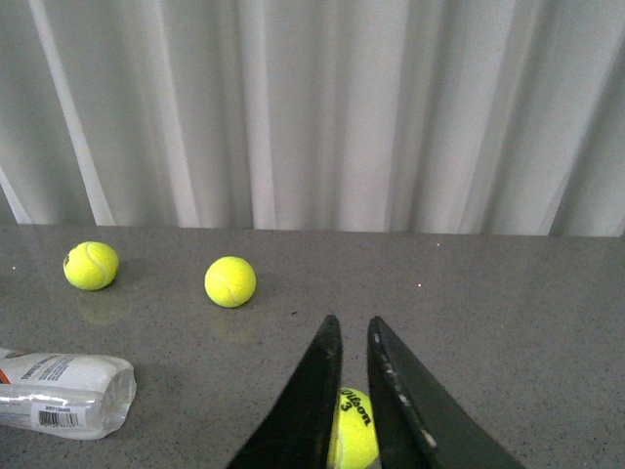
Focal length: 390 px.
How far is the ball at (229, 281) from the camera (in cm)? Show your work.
Real size ≈ 6.5 cm
Endpoints: (212, 299), (248, 263)
Apparent size = √((248 - 212)² + (299 - 263)²) = 51 px
Distance = focal length × real size / apparent size = 390 × 6.5 / 51 = 49.7 cm
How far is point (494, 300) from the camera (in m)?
0.551
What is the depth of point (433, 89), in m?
0.611
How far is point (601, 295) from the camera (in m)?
0.567
